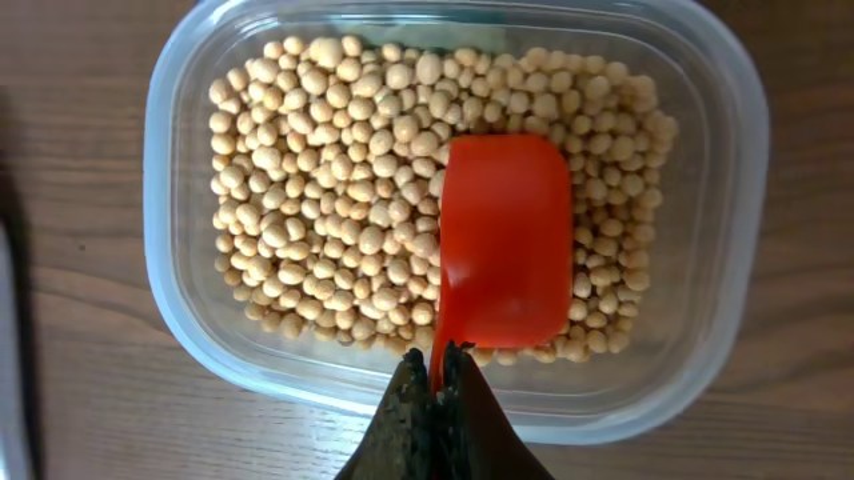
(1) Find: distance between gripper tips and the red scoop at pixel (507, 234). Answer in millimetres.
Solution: Around 45 millimetres to the red scoop at pixel (507, 234).
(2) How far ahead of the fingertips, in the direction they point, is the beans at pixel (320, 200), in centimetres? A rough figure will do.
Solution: Roughly 5 centimetres.
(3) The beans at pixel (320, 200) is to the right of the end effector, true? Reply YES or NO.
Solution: NO
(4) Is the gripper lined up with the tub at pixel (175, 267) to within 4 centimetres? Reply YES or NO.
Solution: NO
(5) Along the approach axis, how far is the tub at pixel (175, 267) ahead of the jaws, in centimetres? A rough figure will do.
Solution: 4 centimetres forward.
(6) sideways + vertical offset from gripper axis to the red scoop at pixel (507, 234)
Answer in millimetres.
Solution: Aligning the claw with the red scoop at pixel (507, 234) in the gripper frame takes 22 millimetres right and 26 millimetres up.
